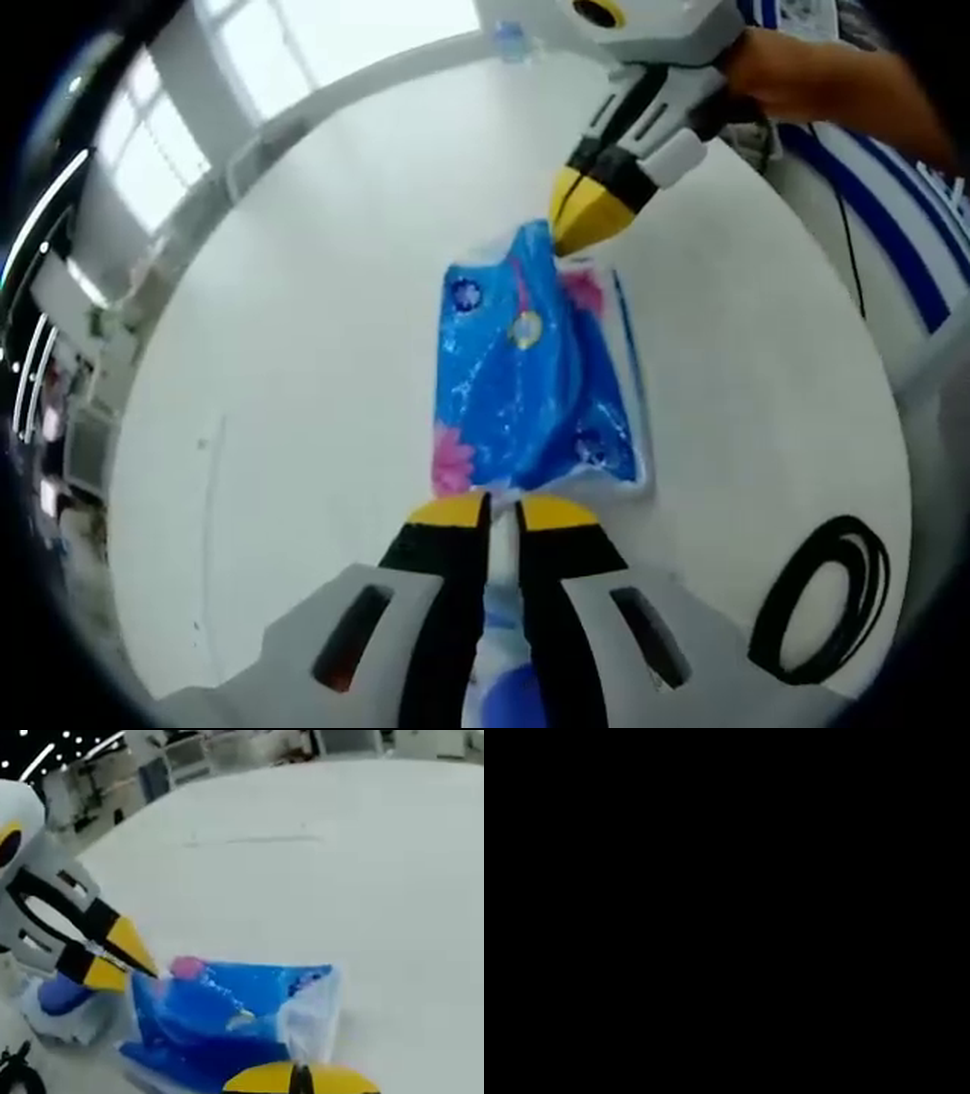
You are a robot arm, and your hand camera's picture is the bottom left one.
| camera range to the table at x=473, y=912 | 18.6 cm |
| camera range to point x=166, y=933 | 29.2 cm |
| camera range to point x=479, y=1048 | 10.8 cm |
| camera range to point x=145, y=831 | 67.9 cm |
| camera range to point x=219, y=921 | 27.8 cm |
